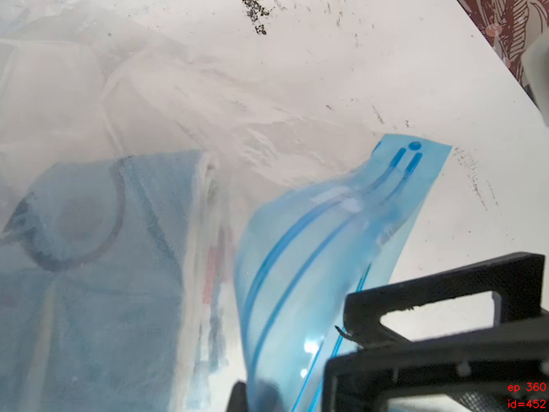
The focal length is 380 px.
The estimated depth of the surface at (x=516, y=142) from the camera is 17.5 inches.
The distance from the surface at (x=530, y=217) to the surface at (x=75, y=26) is 18.7 inches.
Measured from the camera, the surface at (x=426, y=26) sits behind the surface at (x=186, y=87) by 5.3 inches.
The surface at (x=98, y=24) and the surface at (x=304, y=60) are 7.7 inches apart.
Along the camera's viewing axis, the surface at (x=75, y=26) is 12.2 inches out.
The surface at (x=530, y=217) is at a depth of 16.2 inches.
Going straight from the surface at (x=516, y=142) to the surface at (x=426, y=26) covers 6.4 inches.
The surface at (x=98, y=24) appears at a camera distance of 12.5 inches.
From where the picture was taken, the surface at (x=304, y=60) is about 15.0 inches away.
